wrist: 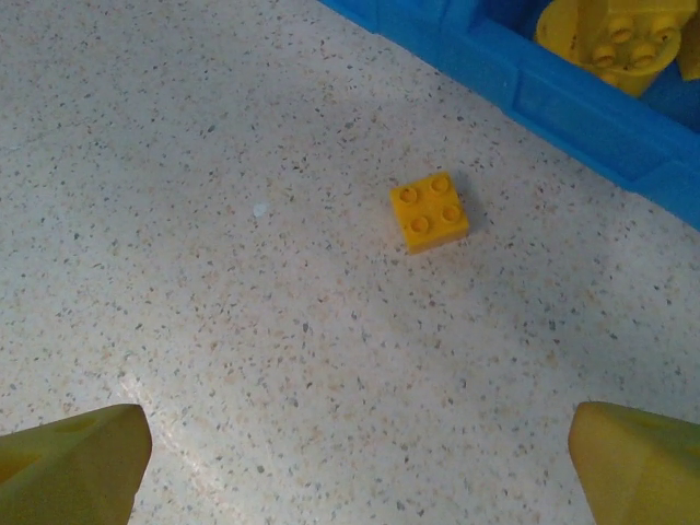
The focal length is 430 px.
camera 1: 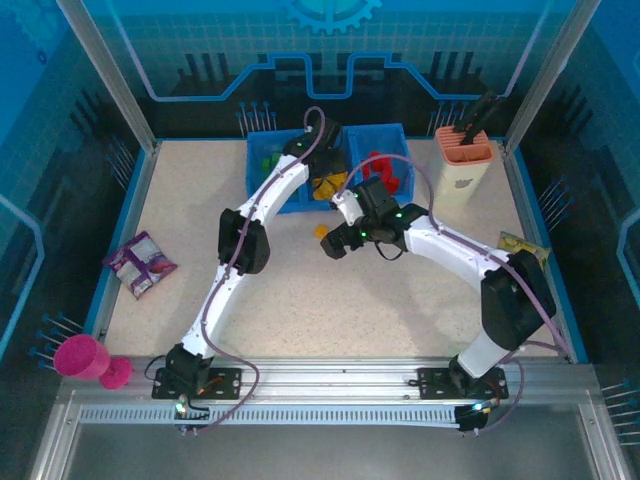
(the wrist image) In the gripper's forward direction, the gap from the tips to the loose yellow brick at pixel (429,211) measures 5.2 inches.
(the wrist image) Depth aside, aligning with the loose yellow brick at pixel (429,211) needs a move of 1.4 inches right and 0.1 inches up.
